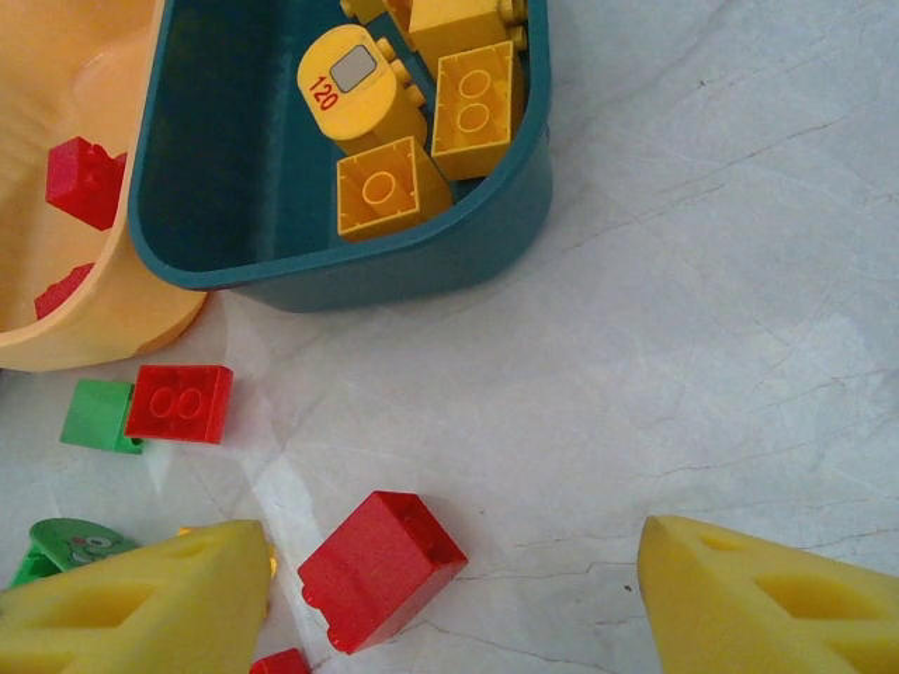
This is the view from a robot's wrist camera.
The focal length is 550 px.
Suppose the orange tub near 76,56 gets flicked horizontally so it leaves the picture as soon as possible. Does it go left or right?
left

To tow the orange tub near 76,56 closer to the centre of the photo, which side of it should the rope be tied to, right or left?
right

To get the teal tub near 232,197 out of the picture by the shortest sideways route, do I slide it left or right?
left

